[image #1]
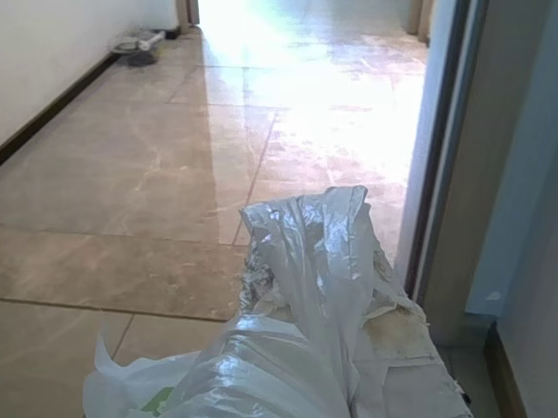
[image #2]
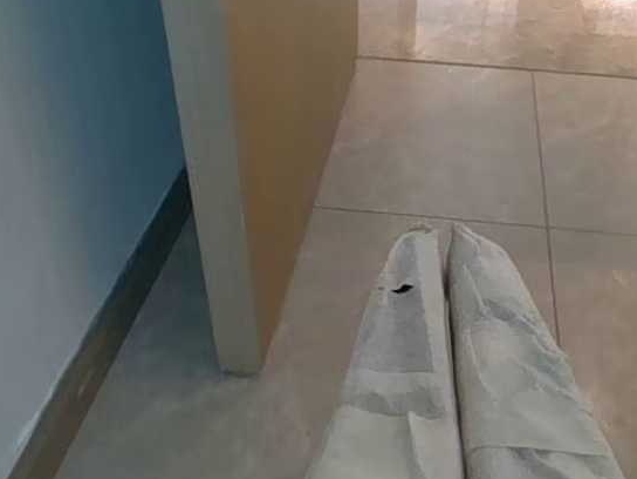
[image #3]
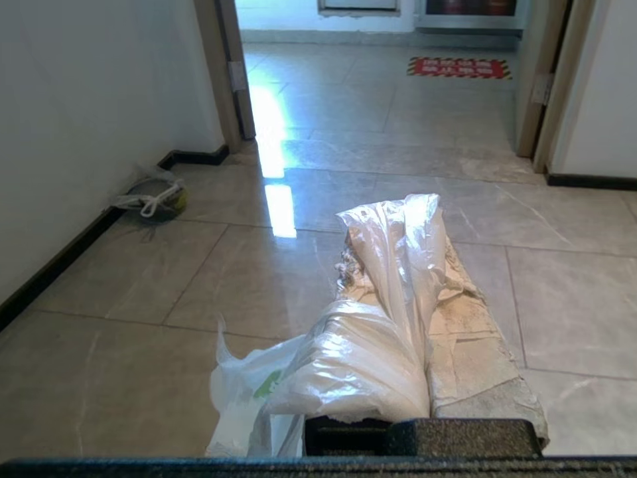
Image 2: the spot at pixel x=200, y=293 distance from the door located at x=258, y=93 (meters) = 0.39
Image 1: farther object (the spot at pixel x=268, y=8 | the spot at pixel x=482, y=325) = spot at pixel x=268, y=8
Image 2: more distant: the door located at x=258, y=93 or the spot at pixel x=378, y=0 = spot at pixel x=378, y=0
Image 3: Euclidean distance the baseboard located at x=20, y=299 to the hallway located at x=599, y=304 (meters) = 1.41
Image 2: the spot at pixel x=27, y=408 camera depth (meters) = 0.86
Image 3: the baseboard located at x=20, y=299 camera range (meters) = 1.12
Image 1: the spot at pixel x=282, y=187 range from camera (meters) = 1.51
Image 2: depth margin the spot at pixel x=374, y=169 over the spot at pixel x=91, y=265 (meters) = 0.43
